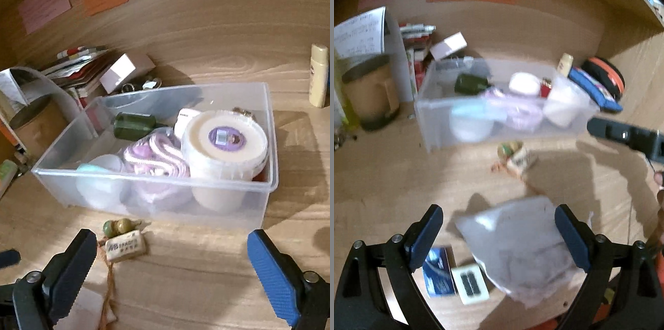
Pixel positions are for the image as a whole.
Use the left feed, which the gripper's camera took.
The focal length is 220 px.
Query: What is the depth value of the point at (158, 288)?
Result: 16.8 centimeters.
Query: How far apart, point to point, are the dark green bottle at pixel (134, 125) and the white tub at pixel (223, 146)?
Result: 16.8 centimeters.
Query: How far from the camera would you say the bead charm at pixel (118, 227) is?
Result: 21.6 centimeters.
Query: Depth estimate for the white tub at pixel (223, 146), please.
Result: 15.7 centimeters.
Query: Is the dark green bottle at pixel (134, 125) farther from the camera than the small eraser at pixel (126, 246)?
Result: Yes.
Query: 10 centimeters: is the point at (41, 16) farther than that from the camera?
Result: Yes.
